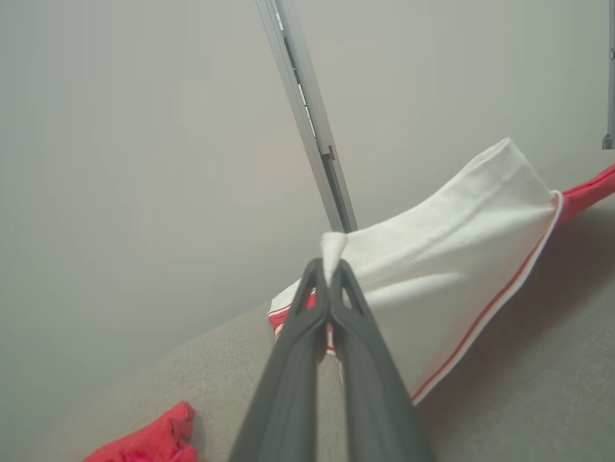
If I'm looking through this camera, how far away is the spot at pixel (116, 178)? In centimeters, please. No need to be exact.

~63 cm

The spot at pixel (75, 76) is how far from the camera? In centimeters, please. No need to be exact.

~58 cm

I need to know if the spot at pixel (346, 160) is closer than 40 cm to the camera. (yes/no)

no

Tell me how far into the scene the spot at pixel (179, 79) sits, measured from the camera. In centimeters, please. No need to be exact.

~62 cm

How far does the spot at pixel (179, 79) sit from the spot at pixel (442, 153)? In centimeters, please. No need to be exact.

~64 cm

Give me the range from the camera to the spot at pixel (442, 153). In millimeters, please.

~821 mm

